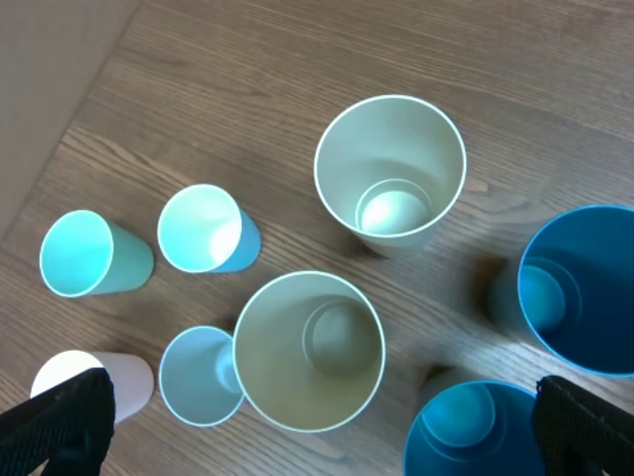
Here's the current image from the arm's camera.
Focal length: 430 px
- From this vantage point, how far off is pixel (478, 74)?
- 16.8 in.
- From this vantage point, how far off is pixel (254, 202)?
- 17.8 in.
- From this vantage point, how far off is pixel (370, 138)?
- 12.0 in.
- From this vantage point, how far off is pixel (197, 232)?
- 16.6 in.
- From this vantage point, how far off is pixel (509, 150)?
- 16.0 in.
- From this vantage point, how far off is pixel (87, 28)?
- 19.3 in.
